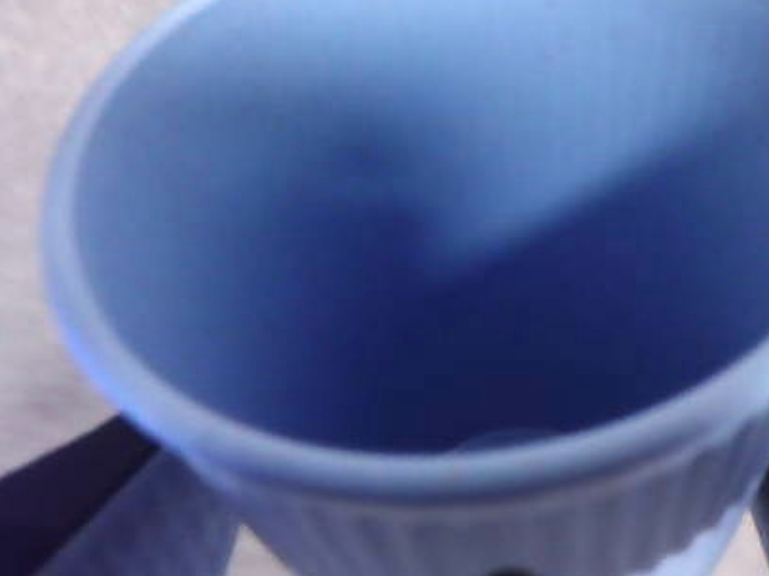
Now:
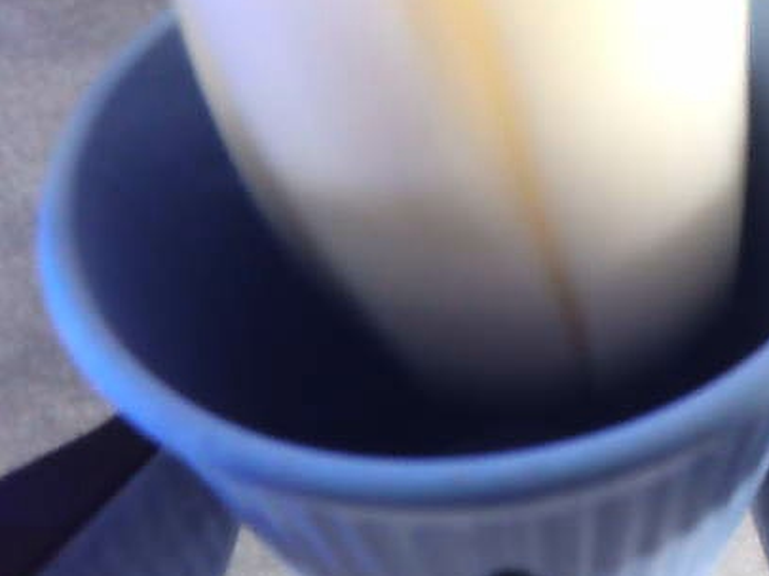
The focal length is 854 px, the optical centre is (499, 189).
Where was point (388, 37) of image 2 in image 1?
out of view
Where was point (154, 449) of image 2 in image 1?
on the gripper
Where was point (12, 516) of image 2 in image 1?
on the gripper
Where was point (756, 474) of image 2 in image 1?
on the gripper
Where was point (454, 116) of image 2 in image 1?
out of view
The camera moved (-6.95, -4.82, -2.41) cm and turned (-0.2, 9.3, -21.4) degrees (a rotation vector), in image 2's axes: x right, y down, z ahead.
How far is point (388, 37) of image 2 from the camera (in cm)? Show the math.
Match in image 1: out of view, so can't triangulate
Depth by eye ≈ 8.2 cm
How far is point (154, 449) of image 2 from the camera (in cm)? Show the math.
Match in image 1: it moves with the camera, so can't triangulate
Depth by eye ≈ 9.2 cm
